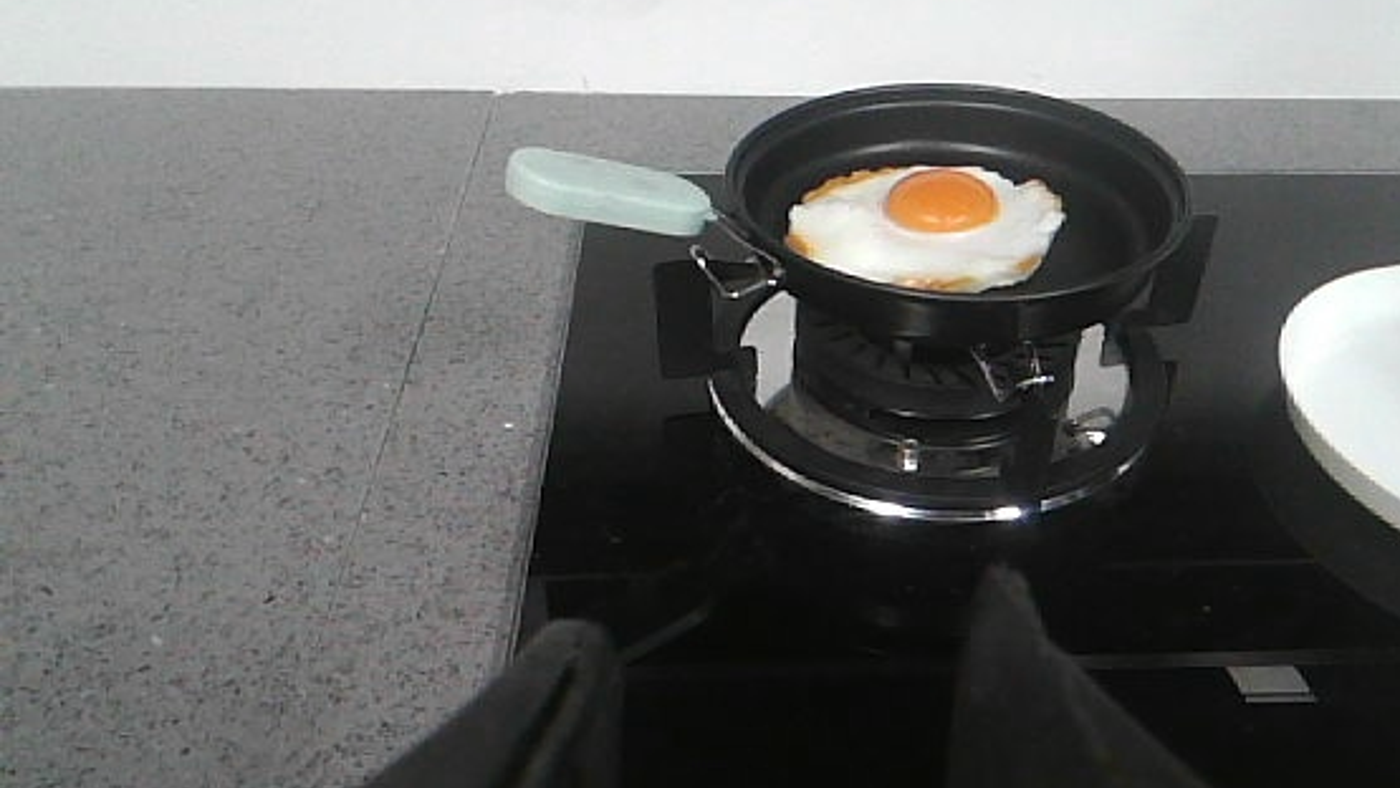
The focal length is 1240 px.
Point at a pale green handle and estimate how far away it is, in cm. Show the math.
Position in the image: (559, 183)
Edges: (505, 175), (710, 209)
Apparent size = √((710 − 505)² + (209 − 175)²) = 208 px
True size ≈ 6.4 cm
Distance = focal length × true size / apparent size = 1240 × 6.4 / 208 = 38.2 cm
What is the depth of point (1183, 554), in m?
0.418
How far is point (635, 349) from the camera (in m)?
0.502
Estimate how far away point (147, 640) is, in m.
0.383
